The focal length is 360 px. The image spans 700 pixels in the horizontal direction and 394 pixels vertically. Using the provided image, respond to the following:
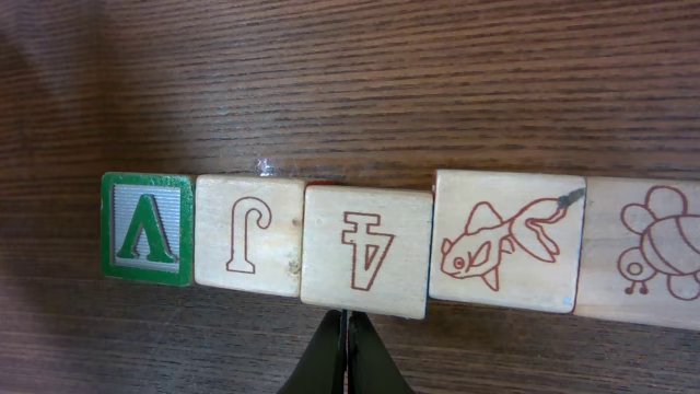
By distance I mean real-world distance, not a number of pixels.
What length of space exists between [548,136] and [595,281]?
0.044 metres

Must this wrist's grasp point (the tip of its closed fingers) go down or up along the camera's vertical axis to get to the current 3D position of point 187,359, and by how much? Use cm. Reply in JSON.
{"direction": "down", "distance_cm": 2.5}

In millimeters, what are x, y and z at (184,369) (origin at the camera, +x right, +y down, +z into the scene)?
(-60, 63, 129)

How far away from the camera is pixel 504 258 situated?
7.6 centimetres

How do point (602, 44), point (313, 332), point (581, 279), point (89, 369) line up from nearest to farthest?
point (581, 279) < point (602, 44) < point (313, 332) < point (89, 369)

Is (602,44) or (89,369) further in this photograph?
(89,369)

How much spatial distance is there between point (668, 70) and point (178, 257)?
13.9cm

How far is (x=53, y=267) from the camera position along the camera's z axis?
0.141 m

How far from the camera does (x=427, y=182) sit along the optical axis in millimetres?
107

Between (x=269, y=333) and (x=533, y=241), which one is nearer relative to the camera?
(x=533, y=241)

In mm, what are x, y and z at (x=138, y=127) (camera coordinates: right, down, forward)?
(-77, -25, 129)

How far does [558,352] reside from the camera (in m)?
0.102

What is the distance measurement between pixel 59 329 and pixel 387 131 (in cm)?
15.1

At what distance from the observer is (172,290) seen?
0.129 m

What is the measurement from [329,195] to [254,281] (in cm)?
2.9

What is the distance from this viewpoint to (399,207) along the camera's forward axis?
8.0 centimetres

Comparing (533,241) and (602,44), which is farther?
(602,44)

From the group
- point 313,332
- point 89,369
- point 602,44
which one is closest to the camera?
point 602,44

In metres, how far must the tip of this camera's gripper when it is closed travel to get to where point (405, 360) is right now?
0.030

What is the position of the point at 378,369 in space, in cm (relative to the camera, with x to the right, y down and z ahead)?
(0.6, 3.1, 6.2)

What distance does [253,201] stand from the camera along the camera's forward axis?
0.088m

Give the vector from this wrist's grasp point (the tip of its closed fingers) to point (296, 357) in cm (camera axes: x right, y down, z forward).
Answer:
(-1.7, 1.9, 2.4)

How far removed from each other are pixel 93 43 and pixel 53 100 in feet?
0.093

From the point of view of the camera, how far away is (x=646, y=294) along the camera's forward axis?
70 millimetres

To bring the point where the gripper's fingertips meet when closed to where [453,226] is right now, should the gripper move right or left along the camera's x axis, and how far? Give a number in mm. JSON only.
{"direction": "right", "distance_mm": 24}

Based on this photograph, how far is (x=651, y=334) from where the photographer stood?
0.096 metres

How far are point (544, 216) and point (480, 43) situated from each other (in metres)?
0.057
